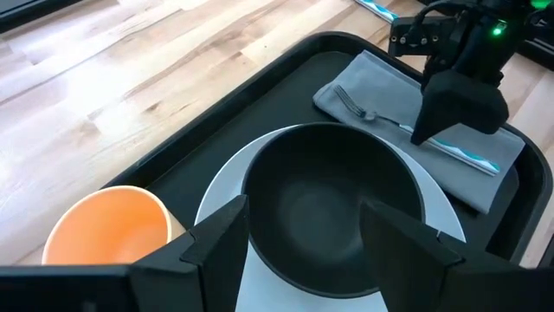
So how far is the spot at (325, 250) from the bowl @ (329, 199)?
55 mm
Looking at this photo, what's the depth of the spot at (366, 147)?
293 mm
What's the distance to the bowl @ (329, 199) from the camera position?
307 mm
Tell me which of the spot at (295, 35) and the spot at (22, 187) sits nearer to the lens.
The spot at (22, 187)
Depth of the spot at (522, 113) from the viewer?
404 mm
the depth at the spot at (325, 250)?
282 mm
